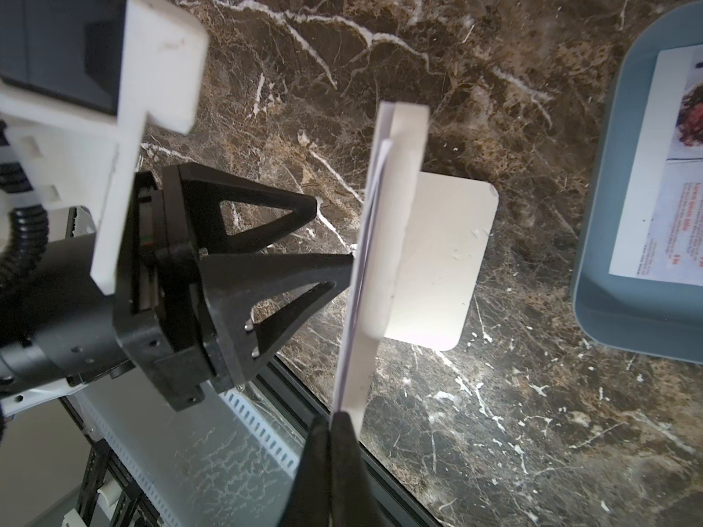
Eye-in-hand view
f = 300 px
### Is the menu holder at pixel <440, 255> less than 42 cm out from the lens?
yes

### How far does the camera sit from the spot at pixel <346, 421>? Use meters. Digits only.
0.088

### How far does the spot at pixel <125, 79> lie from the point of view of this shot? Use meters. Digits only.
0.077

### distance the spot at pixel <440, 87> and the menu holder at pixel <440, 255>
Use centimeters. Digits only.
13.2

